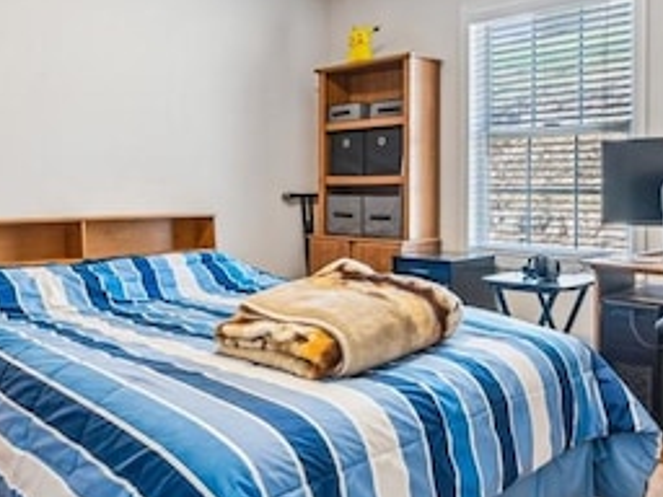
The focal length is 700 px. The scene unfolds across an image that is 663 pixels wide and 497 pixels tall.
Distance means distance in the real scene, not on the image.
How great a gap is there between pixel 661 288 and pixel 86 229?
8.86 feet

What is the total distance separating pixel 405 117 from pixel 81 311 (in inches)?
88.2

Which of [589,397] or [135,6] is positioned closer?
[589,397]

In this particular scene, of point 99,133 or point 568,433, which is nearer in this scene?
point 568,433

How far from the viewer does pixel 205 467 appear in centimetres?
133

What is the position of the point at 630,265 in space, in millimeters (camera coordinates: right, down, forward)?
(1170, 52, 2997)

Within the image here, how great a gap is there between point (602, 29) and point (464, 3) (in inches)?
32.1

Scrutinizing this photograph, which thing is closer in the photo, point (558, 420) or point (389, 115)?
point (558, 420)

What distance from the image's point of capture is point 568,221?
3961 mm

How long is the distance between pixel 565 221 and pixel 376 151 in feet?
3.69

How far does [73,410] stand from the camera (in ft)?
5.44

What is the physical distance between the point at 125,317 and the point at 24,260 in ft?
3.23

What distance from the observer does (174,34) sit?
3912 mm

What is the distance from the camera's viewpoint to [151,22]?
3.78m

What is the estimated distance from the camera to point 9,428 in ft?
5.97

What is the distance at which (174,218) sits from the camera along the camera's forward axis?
3.90 meters

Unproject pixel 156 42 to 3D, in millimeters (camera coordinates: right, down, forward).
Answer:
(-1000, -1170, 3817)

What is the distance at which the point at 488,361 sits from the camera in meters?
2.04

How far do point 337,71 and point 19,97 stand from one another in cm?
204

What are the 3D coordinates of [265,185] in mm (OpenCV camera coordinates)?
(-449, -423, 4534)

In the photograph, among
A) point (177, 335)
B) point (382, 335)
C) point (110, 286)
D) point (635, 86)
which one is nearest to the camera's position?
point (382, 335)

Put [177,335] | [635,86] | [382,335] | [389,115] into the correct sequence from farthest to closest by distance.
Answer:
1. [389,115]
2. [635,86]
3. [177,335]
4. [382,335]

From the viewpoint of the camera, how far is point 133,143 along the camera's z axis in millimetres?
3746
